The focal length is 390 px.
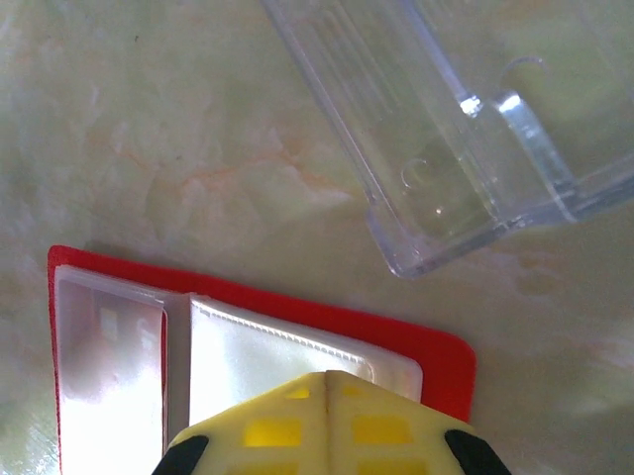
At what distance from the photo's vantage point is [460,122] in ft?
0.279

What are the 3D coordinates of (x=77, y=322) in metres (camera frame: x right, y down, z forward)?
(-0.089, 0.031, 0.141)

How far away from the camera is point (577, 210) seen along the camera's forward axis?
0.252 ft

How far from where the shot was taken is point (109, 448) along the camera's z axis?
0.469 feet

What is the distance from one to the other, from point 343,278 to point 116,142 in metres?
0.098

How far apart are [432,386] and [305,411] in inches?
1.39

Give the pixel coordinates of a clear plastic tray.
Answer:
[466, 129]

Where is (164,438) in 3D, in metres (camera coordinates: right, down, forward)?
(-0.052, 0.068, 0.129)

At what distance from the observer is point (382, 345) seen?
0.096m

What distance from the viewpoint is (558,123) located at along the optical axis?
7.7 centimetres

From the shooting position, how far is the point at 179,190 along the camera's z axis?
0.126 meters

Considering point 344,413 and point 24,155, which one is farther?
point 24,155

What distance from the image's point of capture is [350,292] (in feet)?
0.334

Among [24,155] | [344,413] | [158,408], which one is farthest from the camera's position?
[24,155]

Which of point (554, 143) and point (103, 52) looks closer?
point (554, 143)

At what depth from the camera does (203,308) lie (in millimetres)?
116

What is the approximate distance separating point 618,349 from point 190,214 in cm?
11.7

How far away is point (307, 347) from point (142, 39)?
0.371ft
